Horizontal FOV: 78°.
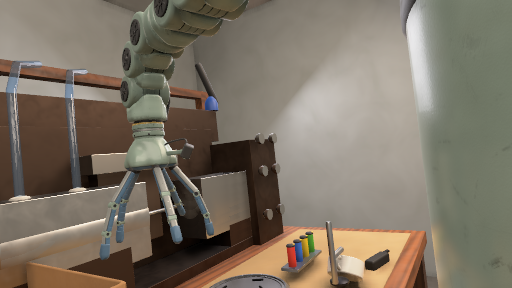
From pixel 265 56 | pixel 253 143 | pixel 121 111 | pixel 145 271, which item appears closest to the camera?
pixel 145 271

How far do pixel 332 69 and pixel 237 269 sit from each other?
229.2 centimetres

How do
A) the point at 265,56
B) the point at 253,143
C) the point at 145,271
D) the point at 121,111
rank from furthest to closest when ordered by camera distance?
the point at 265,56, the point at 253,143, the point at 121,111, the point at 145,271

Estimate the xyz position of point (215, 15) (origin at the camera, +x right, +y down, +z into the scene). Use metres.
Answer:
(-0.057, -0.179, 0.445)

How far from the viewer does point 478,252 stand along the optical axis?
4.21 inches

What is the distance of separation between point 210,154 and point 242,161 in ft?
0.638

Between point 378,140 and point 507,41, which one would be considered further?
point 378,140

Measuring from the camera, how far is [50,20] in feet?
8.313

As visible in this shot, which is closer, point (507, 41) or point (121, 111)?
point (507, 41)

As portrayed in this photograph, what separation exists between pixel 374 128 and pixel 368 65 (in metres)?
0.555

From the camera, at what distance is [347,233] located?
145.4 centimetres

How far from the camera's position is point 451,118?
114mm

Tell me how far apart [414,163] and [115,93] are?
2696 millimetres

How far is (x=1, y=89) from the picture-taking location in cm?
220.9

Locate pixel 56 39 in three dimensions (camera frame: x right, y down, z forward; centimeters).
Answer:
(-160.0, -83.8, 255.6)

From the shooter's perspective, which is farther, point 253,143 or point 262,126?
point 262,126

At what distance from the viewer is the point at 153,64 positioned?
0.569m

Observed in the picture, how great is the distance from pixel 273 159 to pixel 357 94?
1578 mm

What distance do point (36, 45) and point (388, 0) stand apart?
284.1 centimetres

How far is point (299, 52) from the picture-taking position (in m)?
3.145

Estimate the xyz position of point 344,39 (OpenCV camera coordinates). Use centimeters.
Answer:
(80.6, -95.1, 290.1)

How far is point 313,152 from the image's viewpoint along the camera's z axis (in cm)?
309.5

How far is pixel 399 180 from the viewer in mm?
2684
